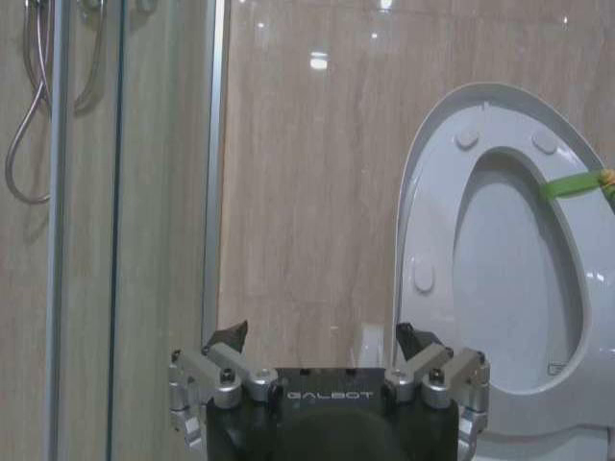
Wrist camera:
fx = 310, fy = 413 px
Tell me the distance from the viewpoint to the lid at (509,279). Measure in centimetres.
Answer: The camera is 55.0 cm from the lid at (509,279).
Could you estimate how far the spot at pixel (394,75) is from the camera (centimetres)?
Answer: The depth is 84.4 cm.
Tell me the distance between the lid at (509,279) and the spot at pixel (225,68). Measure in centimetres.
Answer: I get 76.2 cm.
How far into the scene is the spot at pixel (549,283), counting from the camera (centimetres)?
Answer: Its depth is about 54.2 cm.
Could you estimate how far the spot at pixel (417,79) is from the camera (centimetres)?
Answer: That's 84.2 cm.
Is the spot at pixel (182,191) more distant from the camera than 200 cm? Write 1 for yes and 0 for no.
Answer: 0
